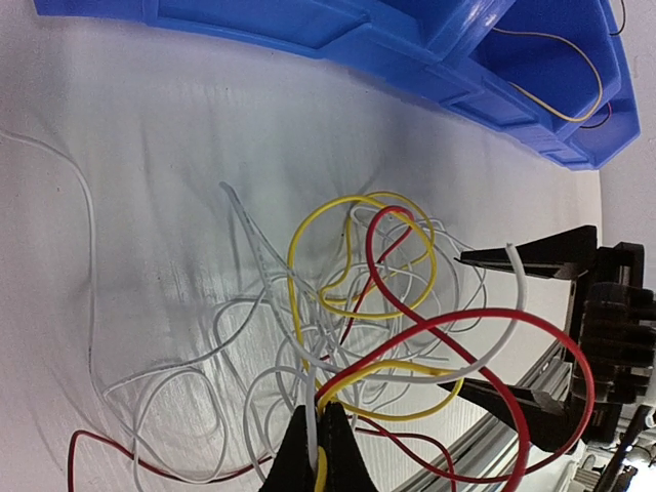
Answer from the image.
Operator: If I'm looking through this camera, how far away is point (413,174) in mm?
Robot: That's 201mm.
Operator: how far away is point (584,278) from point (413,174)
Use mm.
Robot: My estimate is 121mm.
Operator: What depth would a depth sensor at the camera report for point (443,478) in mm?
Robot: Looks like 243mm.
Operator: How far into the scene is point (557,30), counting from the camera in mm?
Robot: Roughly 187mm.
Operator: How far away does point (584,278) sit from the point where this was shot in mm?
Robot: About 159mm from the camera.
